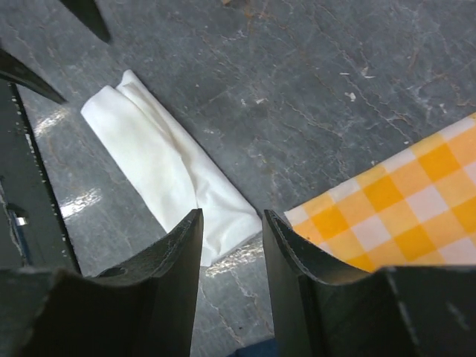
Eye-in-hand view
> Do I correct left or right to get aligned with the dark navy cloth at (x=268, y=345)?
right
